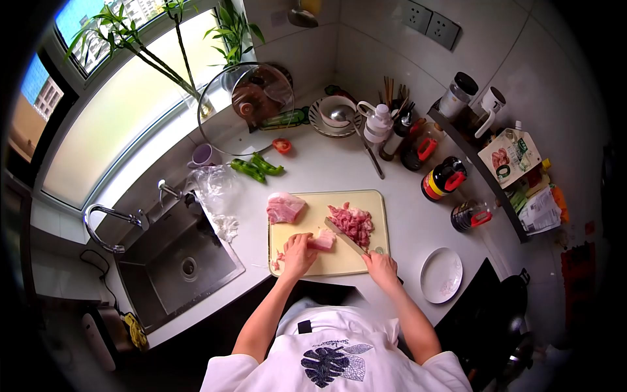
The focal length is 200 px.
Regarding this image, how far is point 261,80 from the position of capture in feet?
1.94

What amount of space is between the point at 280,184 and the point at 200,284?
0.62m

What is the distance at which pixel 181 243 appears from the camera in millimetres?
840

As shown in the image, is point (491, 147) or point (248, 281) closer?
point (491, 147)

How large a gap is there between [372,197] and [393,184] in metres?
0.12

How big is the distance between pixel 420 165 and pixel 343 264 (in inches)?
18.87

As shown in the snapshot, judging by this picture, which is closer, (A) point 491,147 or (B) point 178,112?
(A) point 491,147

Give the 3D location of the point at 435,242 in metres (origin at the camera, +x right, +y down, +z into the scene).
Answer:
(0.465, 0.184, 0.622)

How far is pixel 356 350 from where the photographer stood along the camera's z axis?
24.7 centimetres

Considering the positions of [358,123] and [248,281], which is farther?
[358,123]

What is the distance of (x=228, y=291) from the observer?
58.8 centimetres

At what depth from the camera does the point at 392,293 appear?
1.367ft

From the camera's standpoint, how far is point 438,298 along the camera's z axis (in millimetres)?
530

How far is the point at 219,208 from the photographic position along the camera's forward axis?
2.163 feet

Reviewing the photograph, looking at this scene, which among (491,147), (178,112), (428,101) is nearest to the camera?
(491,147)

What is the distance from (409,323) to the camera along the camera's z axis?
350 millimetres

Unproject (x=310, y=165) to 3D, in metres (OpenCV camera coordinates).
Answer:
(0.004, -0.099, 0.721)

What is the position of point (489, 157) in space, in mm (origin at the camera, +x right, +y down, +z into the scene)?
(483, -94, 368)

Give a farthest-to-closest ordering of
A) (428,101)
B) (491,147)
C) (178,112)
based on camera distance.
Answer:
(178,112)
(428,101)
(491,147)

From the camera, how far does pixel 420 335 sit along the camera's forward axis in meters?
0.32

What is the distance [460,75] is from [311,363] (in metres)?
0.64

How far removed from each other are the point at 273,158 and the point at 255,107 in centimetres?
21.5

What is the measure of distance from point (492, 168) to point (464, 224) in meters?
0.28
